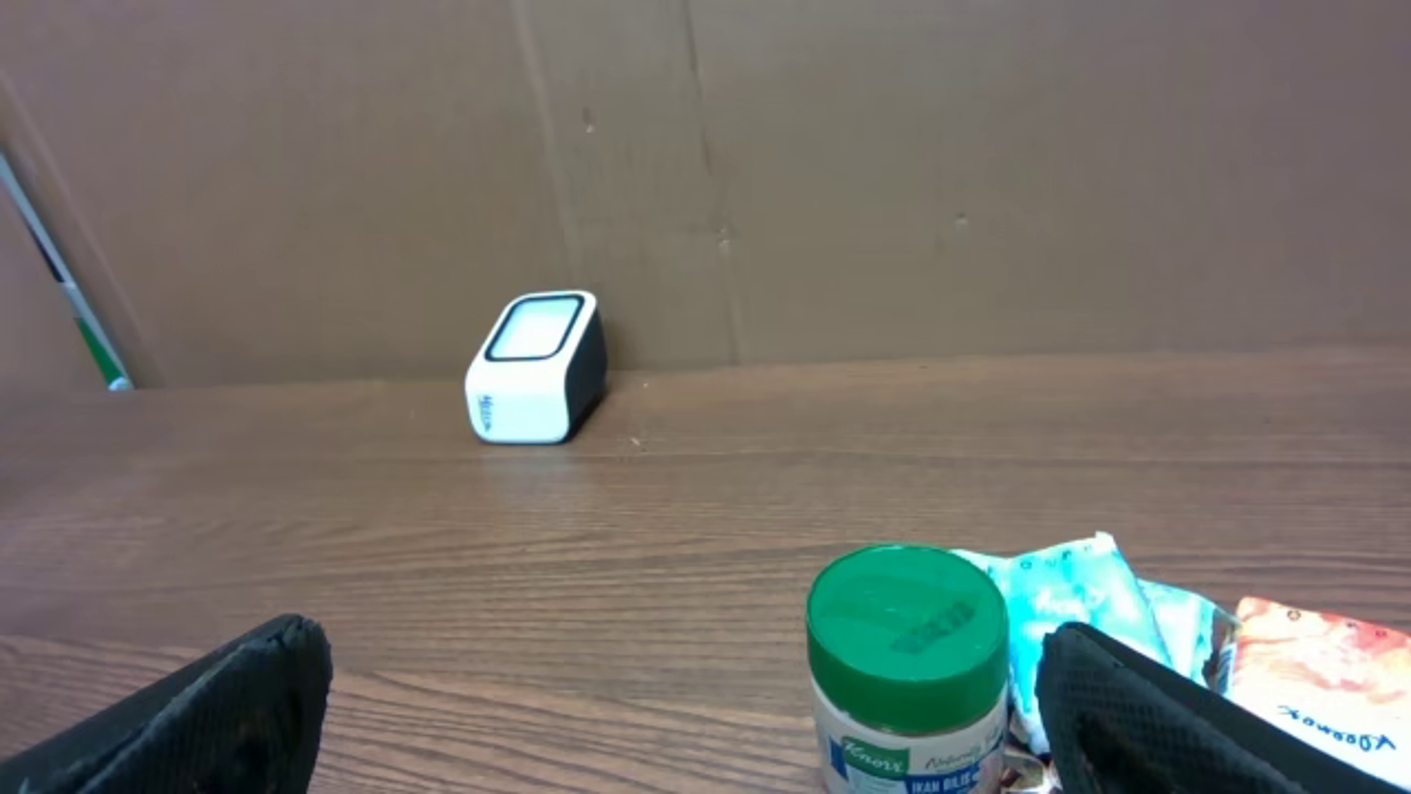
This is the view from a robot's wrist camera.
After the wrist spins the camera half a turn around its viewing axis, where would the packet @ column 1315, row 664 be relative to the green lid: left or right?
left

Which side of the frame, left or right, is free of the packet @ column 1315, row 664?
left

